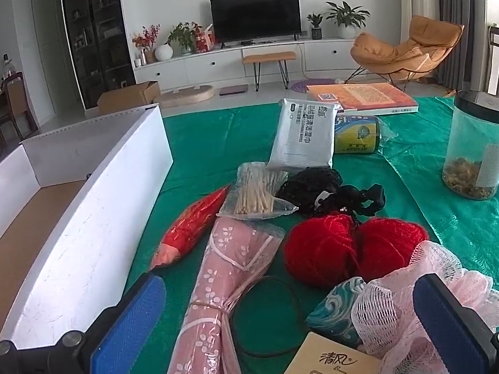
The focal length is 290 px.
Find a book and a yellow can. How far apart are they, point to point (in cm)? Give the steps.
Book: at (365, 97), depth ≈ 56.1 cm
Yellow can: at (357, 135), depth ≈ 39.1 cm
Gap in the image plane ≈ 12.9 cm
Depth gap = 56.1 − 39.1 = 17.0 cm
Total distance = √(gap in the image plane² + depth gap²) = √(12.9² + 17.0²) = 21.3 cm
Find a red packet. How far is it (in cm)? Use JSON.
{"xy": [194, 226], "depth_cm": 28.2}
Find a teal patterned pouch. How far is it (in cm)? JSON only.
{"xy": [336, 306], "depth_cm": 19.1}
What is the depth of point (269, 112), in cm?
58.9
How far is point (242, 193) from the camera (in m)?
0.296
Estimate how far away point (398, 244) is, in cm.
20.1
